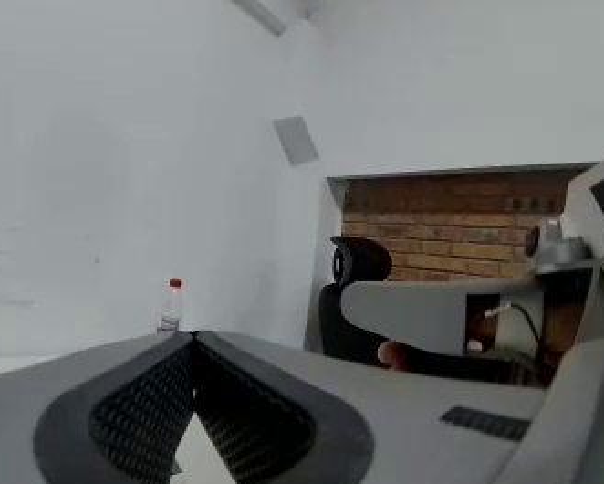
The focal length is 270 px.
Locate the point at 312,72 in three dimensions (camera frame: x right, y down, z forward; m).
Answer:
(0.099, -0.788, 1.198)

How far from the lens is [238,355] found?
0.305ft

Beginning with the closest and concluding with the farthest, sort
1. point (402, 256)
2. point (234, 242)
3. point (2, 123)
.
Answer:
point (2, 123)
point (234, 242)
point (402, 256)

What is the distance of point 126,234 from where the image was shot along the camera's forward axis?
0.65 meters

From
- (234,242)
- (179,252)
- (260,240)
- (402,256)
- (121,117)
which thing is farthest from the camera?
(402,256)

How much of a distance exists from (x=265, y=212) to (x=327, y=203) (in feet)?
0.99

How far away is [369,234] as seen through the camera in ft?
4.38

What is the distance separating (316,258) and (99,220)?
0.89m

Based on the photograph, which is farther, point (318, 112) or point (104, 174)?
point (318, 112)

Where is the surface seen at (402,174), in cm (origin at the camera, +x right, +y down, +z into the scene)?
(41.7, -25.9, 115.5)

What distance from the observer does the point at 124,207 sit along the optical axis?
63.4 centimetres

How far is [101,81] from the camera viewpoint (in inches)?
20.26

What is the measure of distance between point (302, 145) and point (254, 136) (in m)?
0.23

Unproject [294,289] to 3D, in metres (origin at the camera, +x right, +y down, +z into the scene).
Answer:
(-0.028, 0.209, 1.267)

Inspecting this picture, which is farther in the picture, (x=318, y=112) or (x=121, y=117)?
(x=318, y=112)

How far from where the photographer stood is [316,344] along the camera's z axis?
132.9 centimetres

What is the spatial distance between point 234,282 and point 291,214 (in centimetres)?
42.3

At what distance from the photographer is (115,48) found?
1.739 feet

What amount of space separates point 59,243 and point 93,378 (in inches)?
26.46

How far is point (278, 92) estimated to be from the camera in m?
1.20

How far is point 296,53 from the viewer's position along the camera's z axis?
1.18 meters

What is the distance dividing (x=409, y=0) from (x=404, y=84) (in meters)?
0.45

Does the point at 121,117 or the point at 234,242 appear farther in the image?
the point at 234,242
